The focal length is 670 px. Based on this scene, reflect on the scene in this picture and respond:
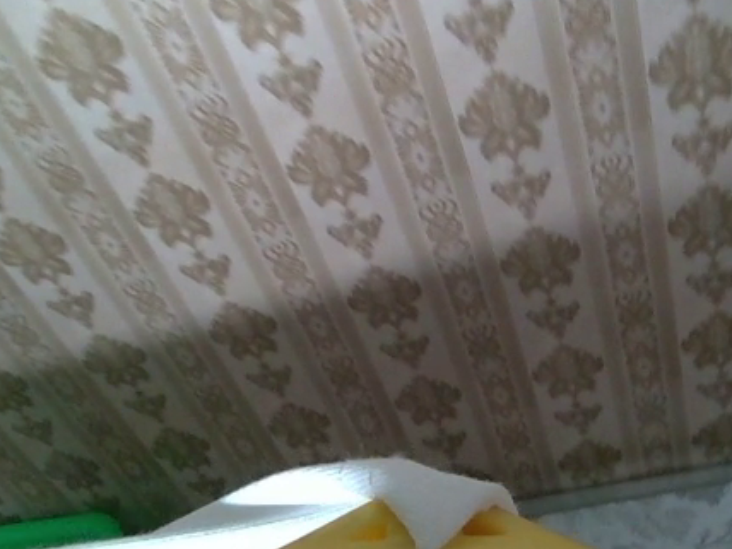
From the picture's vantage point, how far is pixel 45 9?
0.48 metres

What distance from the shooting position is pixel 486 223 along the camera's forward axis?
1.798 feet

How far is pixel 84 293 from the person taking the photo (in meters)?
0.63

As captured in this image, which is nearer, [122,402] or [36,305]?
[36,305]

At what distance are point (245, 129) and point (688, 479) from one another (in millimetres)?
560

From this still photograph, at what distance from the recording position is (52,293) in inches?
24.90

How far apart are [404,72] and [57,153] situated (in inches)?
11.21

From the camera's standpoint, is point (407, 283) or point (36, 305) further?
point (36, 305)

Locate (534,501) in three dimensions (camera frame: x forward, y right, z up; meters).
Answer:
(0.719, 0.185, -0.249)

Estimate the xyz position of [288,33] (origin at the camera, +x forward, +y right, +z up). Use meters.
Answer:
(0.474, -0.054, 0.170)

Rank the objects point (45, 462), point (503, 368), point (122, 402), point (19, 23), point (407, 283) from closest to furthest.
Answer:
point (19, 23), point (407, 283), point (503, 368), point (122, 402), point (45, 462)

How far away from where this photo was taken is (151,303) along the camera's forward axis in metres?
0.63

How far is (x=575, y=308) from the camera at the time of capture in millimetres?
589

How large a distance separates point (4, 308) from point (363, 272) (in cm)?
34.5

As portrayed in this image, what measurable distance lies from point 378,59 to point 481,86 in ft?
0.25

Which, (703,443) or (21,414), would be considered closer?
(703,443)

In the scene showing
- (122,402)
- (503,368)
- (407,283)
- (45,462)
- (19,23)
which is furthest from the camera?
(45,462)

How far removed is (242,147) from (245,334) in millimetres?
192

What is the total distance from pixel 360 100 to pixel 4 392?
0.50 m

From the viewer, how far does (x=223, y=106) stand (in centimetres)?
51.0

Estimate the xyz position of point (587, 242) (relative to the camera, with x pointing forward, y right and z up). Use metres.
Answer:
(0.549, 0.186, 0.027)

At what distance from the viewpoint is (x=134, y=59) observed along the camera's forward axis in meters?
0.49

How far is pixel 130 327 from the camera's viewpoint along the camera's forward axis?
2.128 ft
